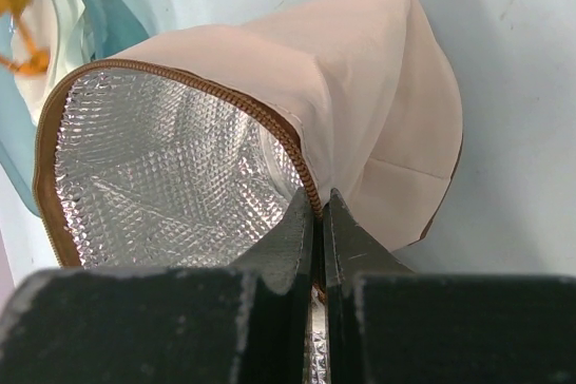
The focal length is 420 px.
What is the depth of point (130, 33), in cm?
40.1
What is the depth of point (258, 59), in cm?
14.5
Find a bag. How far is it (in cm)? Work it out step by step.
Position in the image: (178, 142)
Edges: (37, 148), (460, 110)
Apparent span = sqrt((460 - 37)^2 + (148 - 110)^2) = 425 px
Physical span: about 21.1 cm
Depth = focal length * physical span / apparent span = 420 * 21.1 / 425 = 20.9 cm
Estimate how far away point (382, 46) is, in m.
0.182
